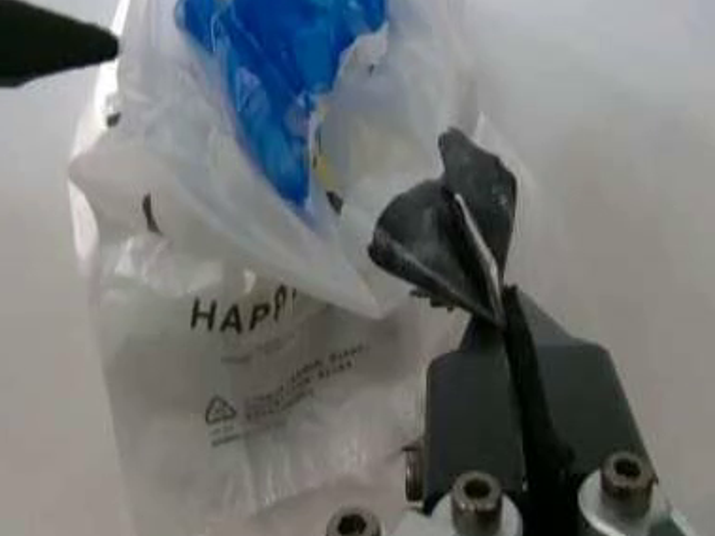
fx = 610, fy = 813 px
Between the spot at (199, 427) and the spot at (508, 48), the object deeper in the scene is the spot at (199, 427).
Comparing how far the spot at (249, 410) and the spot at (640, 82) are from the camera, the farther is the spot at (249, 410).
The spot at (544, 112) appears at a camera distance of 42.7 centimetres.
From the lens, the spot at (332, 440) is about 51.8 centimetres away.
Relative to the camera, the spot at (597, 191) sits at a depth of 43.0 centimetres.
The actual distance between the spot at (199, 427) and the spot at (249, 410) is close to 4.2 centimetres.
